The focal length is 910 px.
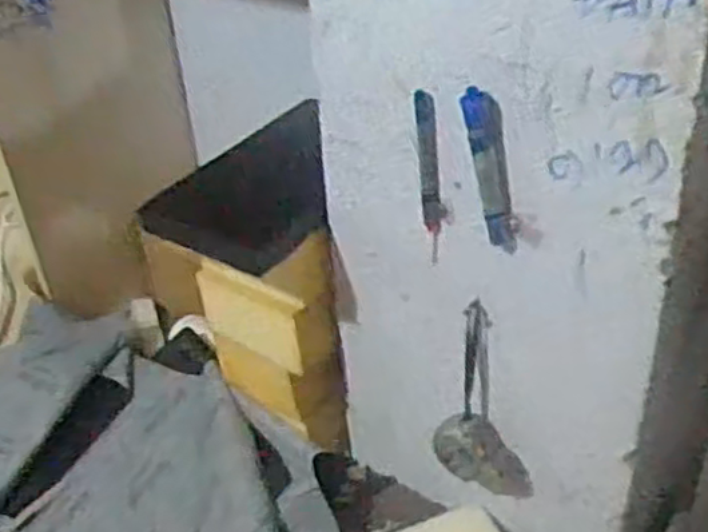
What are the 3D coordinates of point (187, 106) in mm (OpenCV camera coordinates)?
(-256, -246, 1391)

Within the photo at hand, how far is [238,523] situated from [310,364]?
0.624ft

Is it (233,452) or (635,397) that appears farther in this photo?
(233,452)

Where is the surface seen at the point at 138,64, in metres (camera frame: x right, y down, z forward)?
(-0.317, -0.296, 1.325)

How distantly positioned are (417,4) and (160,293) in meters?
0.84

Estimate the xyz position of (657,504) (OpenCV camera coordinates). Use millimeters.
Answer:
(276, 218, 857)

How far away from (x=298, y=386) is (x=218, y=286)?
0.470 ft

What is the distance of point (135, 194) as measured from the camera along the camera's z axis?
4.567ft

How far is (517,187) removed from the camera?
0.75m

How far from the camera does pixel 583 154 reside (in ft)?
2.31

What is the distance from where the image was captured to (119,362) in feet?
3.83

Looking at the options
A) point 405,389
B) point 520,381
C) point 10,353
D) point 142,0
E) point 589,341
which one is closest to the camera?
point 589,341

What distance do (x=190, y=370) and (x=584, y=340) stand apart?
1.830 ft

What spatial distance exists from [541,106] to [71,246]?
32.89 inches

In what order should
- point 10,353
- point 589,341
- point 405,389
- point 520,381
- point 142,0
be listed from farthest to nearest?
point 142,0
point 10,353
point 405,389
point 520,381
point 589,341

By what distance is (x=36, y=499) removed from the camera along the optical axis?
1.04 meters

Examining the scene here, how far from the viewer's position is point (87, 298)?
134.5 centimetres

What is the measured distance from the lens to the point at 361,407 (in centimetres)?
105.4

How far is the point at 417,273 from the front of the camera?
2.870ft

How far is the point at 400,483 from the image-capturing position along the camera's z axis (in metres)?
1.07

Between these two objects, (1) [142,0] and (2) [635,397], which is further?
(1) [142,0]

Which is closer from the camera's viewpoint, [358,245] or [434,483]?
[358,245]

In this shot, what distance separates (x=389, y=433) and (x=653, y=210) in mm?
461
